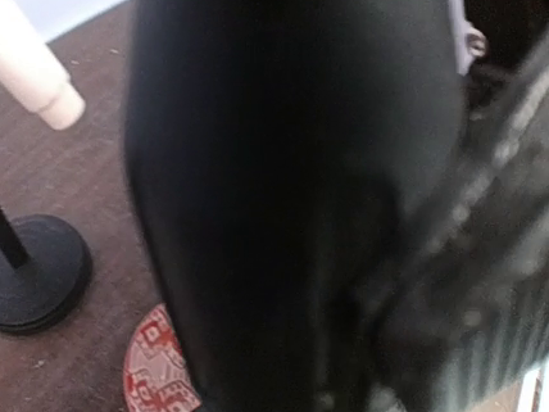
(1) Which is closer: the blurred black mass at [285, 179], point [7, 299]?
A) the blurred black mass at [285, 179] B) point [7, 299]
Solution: A
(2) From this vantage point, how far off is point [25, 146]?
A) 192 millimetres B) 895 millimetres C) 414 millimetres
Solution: C
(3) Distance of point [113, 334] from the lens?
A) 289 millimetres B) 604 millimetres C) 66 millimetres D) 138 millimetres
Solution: A
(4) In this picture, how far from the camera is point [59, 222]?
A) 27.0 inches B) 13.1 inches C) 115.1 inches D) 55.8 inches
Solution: B
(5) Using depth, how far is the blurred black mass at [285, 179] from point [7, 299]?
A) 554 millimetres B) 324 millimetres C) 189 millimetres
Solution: B
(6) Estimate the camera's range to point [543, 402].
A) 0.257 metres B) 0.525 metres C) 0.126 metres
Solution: A
